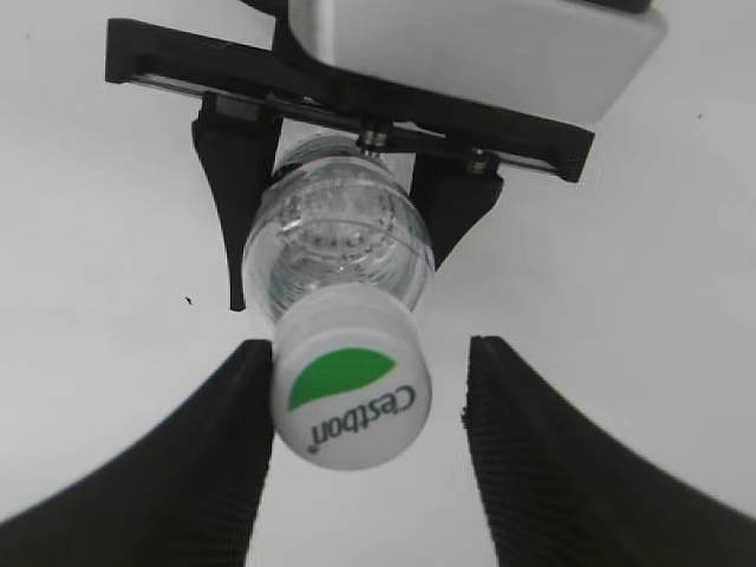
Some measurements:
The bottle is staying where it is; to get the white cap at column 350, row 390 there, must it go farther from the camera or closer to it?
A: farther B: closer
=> A
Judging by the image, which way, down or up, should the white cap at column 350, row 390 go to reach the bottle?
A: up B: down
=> A
